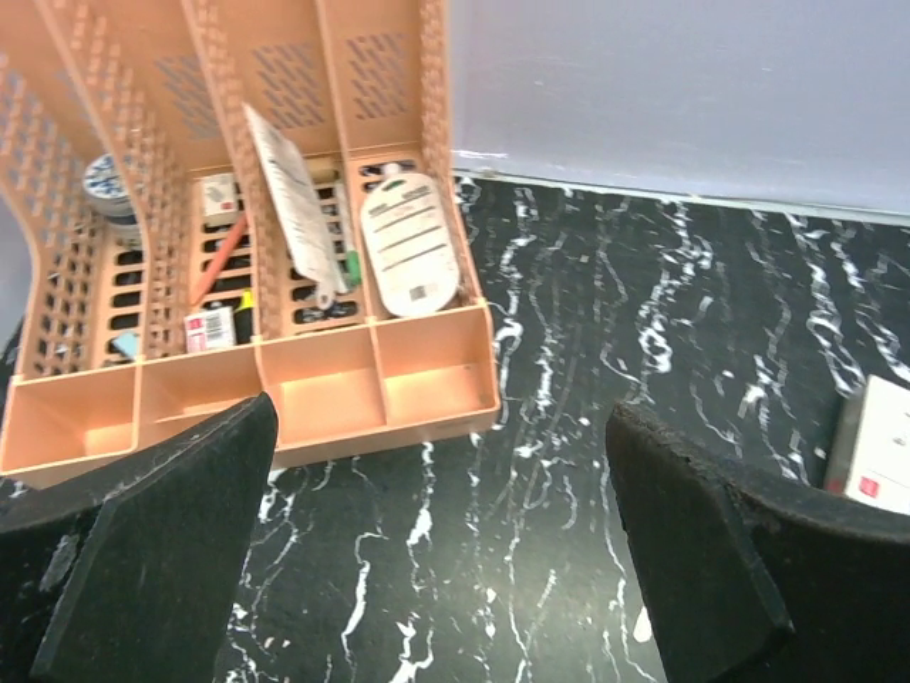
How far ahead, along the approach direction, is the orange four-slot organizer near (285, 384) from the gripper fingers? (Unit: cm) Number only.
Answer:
17.0
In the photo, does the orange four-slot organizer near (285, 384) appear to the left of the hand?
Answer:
Yes
